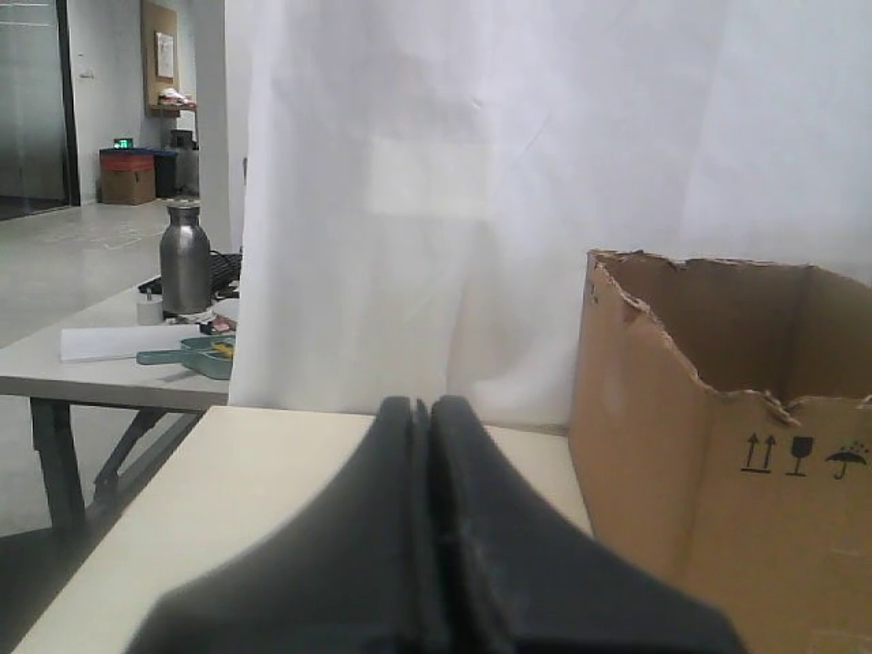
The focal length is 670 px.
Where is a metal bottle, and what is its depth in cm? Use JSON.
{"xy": [185, 271], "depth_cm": 105.6}
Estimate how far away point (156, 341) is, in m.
0.973
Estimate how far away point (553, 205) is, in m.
0.643
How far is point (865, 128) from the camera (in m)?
0.607
